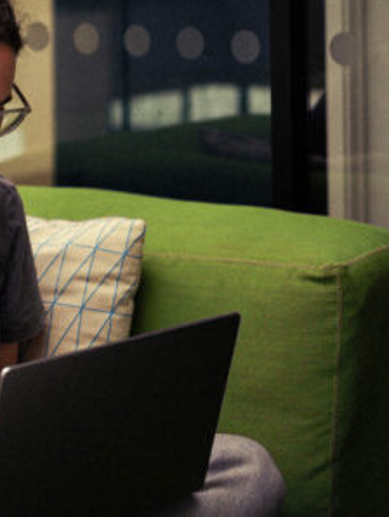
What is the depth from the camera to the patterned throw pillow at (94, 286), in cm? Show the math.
Edges: (87, 219), (86, 348)
Actual span parallel to the image plane: about 15.9 cm
Span in pixels = sqrt((87 - 86)^2 + (348 - 219)^2) = 129 px
Focal length: about 2330 px
Depth = focal length * actual span / span in pixels = 2330 * 15.9 / 129 = 287.2 cm
